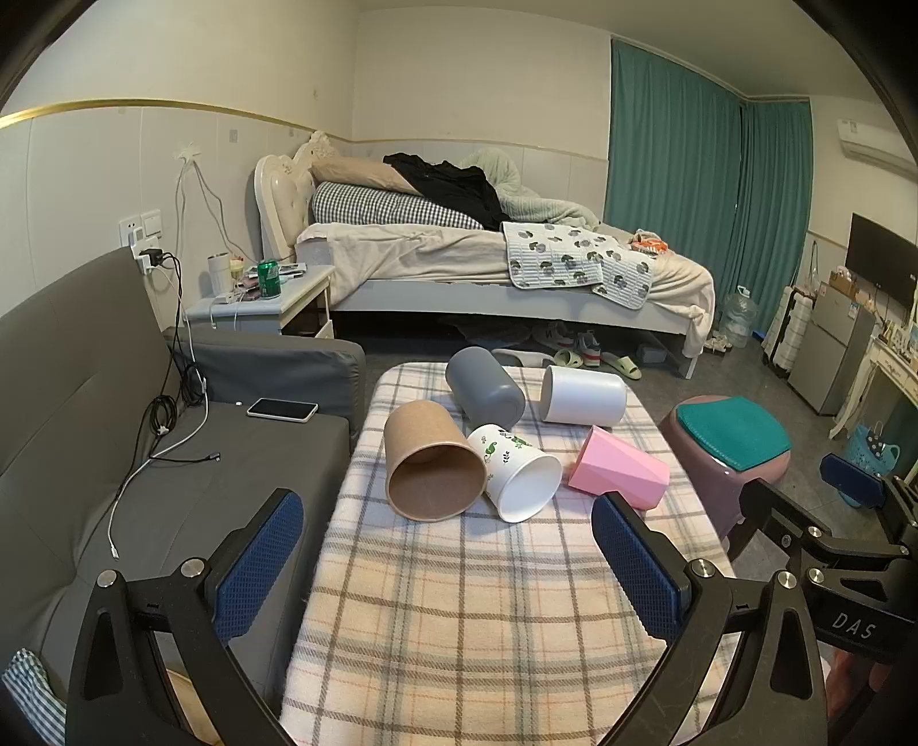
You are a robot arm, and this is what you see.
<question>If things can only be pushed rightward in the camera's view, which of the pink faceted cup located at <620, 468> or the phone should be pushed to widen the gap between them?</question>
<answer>The pink faceted cup.</answer>
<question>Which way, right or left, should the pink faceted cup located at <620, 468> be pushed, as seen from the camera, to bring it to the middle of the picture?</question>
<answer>Left.</answer>
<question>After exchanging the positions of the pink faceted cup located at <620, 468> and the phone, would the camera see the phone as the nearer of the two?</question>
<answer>Yes.</answer>
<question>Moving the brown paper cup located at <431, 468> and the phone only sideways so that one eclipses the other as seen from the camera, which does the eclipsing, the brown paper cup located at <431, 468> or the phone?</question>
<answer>The brown paper cup.</answer>
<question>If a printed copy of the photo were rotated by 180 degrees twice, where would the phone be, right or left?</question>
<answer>Left.</answer>
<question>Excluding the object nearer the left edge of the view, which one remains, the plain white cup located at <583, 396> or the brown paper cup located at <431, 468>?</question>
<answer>The plain white cup.</answer>
